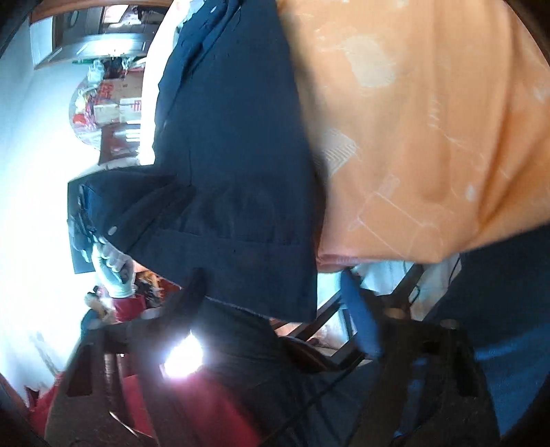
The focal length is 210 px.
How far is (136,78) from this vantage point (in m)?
1.314

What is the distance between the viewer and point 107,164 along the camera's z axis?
144.8 cm

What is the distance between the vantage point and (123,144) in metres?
1.521

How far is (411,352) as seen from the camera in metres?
0.053

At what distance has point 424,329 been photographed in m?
0.062

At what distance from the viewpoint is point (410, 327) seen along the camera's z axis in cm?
6.4

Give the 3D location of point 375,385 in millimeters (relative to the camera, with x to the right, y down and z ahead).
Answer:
(29, 46, 43)

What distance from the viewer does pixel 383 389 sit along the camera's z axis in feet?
0.134

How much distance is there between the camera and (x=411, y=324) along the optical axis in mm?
66

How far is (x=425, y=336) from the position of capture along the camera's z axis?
0.059 meters
